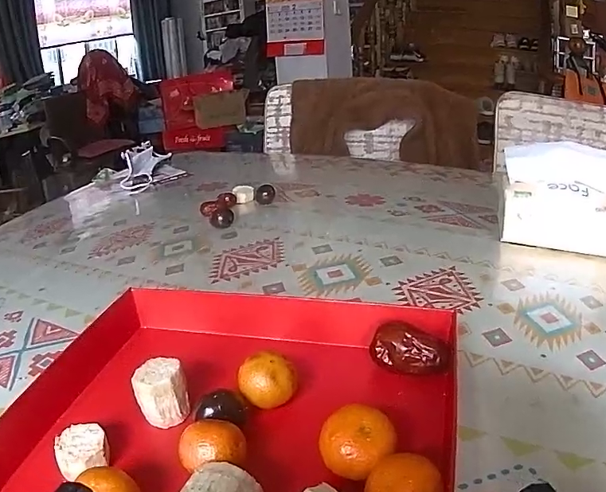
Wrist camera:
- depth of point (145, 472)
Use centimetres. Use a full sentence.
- Point (145, 472) has a depth from the camera of 22.5 cm.
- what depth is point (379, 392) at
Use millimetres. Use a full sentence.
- The estimated depth of point (379, 392) from the camera is 276 mm.
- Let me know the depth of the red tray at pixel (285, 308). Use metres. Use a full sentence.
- From the viewpoint of this photo, the red tray at pixel (285, 308) is 0.325 m away.
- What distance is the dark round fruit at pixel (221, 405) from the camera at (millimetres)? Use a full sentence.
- From the viewpoint of this photo, the dark round fruit at pixel (221, 405) is 243 mm away.
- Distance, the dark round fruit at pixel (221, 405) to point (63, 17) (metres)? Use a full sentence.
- The dark round fruit at pixel (221, 405) and point (63, 17) sit about 6.692 m from each other.
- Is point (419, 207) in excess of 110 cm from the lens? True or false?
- False.
